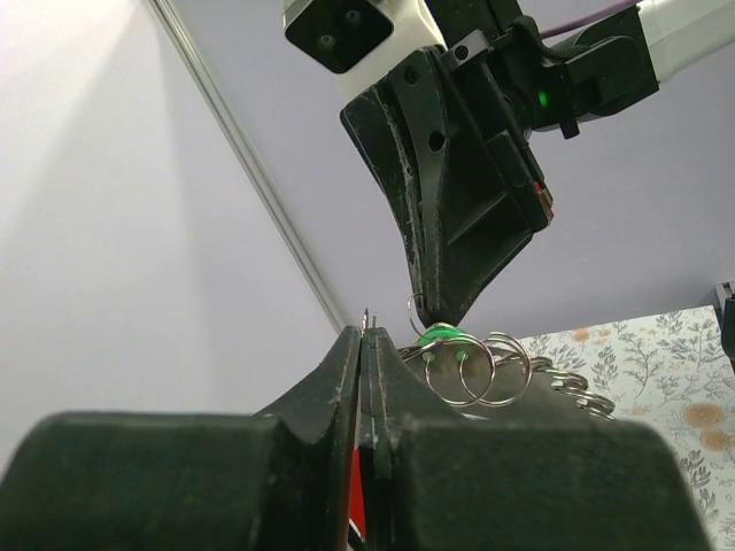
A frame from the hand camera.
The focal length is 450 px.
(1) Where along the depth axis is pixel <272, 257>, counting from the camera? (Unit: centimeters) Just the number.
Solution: 98.1
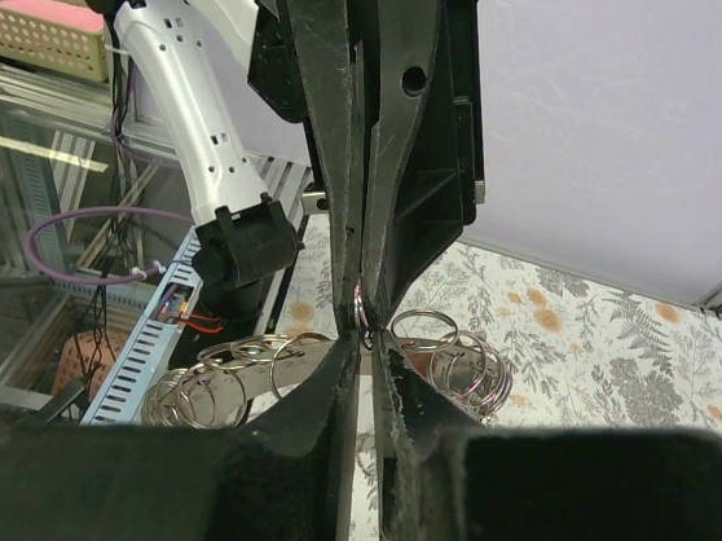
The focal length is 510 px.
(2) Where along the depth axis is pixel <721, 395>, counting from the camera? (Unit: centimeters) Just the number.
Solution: 68.7
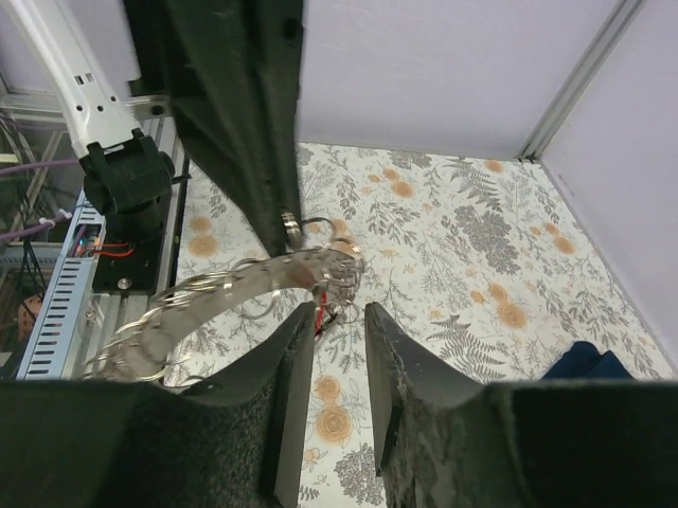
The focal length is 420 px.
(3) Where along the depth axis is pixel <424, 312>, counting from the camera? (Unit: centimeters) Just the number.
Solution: 57.3
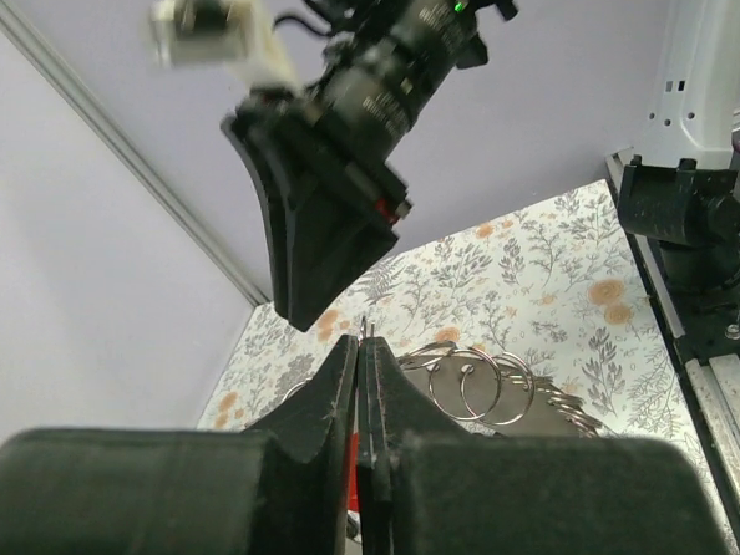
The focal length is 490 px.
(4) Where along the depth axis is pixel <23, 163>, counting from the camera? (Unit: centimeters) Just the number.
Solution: 72.4
